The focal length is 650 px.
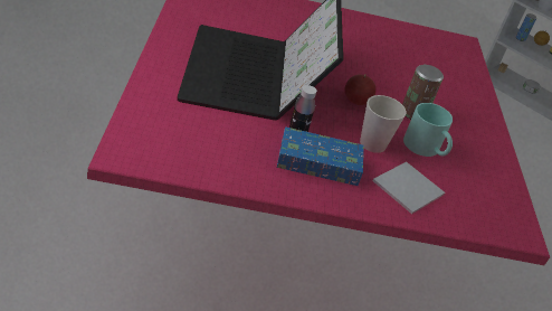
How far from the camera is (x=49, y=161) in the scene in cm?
228.6

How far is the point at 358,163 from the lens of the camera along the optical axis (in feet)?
4.273

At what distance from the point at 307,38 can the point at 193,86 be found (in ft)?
0.987

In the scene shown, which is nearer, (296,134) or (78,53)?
(296,134)

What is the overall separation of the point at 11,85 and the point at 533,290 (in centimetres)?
210.2

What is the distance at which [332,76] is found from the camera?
5.274 ft

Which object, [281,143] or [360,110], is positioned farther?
[360,110]

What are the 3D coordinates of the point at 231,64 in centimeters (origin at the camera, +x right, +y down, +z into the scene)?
(-10.4, -21.6, 153.7)

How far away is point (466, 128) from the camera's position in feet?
5.080

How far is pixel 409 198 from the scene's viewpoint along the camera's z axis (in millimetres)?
1300

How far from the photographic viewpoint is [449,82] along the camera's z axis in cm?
170.0

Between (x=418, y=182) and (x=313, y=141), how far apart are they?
0.238 meters

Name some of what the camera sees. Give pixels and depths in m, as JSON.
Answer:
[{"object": "laptop", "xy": [263, 65], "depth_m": 1.560}, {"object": "cup", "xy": [378, 125], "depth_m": 1.349}, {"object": "mug", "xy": [427, 133], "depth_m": 1.392}, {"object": "bottle", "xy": [304, 109], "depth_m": 1.332}]

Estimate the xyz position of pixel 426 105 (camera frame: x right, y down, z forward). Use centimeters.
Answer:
(33.8, -11.2, 143.9)

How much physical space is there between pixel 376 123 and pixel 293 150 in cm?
19.1

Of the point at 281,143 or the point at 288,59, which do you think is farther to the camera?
the point at 288,59

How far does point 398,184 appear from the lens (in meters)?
1.329

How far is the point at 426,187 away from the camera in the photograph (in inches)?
52.66
